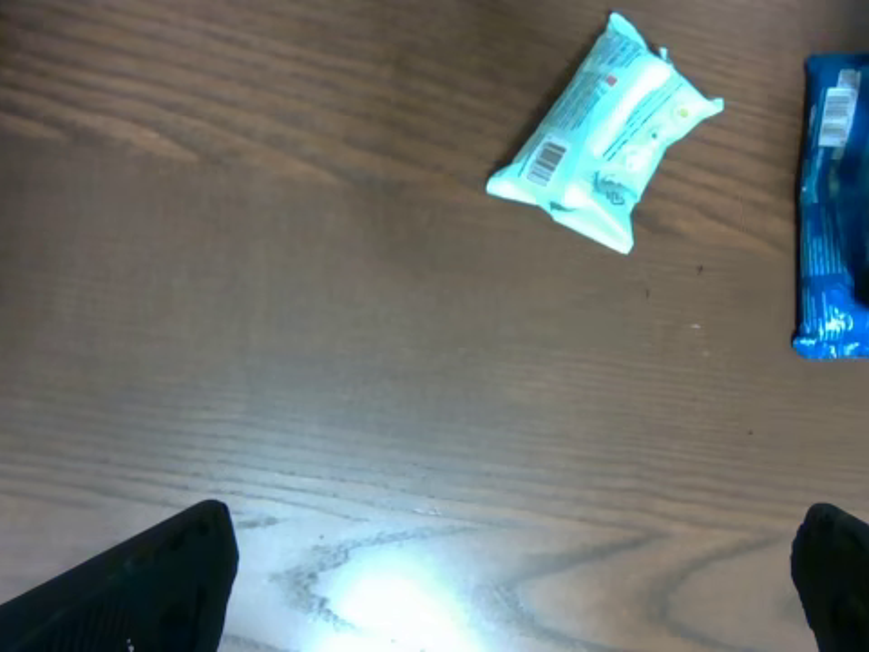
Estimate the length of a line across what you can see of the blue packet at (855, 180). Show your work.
True size ≈ 18.9 cm
Opposite edges: (847, 357), (861, 55)
Size in pixels = √((861 − 847)² + (357 − 55)²) = 302 px
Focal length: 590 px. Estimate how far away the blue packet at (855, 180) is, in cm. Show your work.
Depth = focal length × true size ÷ size in pixels = 590 × 18.9 ÷ 302 = 36.9 cm
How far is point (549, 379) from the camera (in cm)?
34.1
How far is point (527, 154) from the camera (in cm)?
31.5
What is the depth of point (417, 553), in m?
0.324
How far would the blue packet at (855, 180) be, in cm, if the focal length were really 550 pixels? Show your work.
Depth = focal length × true size ÷ size in pixels = 550 × 18.9 ÷ 302 = 34.4 cm
